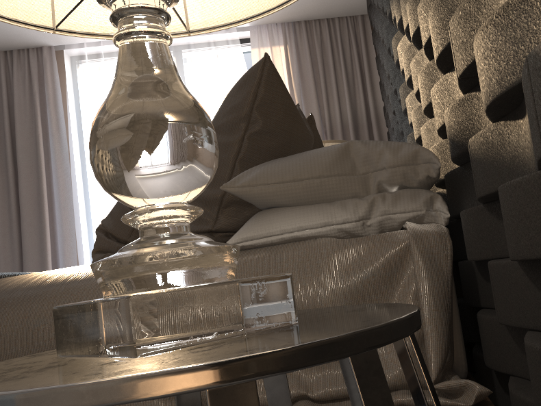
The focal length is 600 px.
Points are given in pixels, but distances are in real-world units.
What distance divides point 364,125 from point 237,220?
3.22m

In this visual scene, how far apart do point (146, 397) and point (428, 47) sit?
3.90ft

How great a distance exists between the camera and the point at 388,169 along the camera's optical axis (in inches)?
49.6

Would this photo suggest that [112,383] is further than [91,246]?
No

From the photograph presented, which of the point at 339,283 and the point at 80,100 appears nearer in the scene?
the point at 339,283

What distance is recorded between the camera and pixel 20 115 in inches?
186

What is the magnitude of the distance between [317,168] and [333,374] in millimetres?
440

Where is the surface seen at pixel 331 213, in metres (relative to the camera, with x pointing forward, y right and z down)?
(1.24, 0.13, 0.02)

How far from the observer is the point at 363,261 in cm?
115

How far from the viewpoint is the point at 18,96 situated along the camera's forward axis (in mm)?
4752

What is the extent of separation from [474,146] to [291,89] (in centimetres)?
389

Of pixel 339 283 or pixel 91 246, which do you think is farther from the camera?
pixel 91 246

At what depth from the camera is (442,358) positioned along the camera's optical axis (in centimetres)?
103

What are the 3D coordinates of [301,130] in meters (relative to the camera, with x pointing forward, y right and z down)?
(1.72, 0.09, -0.21)

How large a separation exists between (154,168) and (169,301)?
5.1 inches

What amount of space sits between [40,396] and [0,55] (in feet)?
16.3

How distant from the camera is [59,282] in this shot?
133 cm

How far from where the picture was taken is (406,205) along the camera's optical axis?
1208 millimetres

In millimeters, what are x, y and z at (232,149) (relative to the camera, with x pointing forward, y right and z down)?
(1614, -98, -141)

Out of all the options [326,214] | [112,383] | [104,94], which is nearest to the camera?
[112,383]

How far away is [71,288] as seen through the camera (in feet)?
4.21

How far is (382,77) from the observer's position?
155 inches

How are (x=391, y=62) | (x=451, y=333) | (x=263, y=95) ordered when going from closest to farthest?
(x=451, y=333), (x=263, y=95), (x=391, y=62)
